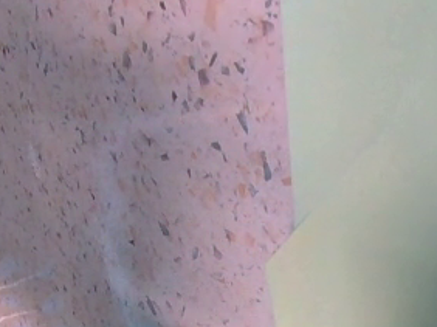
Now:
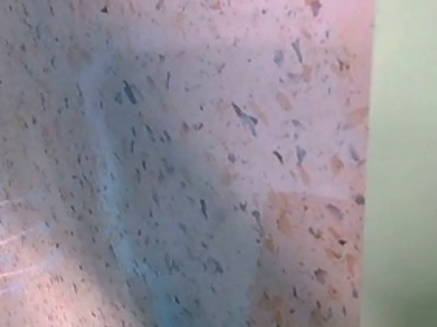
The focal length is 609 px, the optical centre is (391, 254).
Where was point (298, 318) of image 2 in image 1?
out of view
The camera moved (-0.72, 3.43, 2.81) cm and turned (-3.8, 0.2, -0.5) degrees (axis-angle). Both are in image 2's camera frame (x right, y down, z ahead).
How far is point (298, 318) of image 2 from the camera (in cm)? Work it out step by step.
Same point in image 1: out of view, so can't triangulate
Estimated depth ≈ 10.3 cm
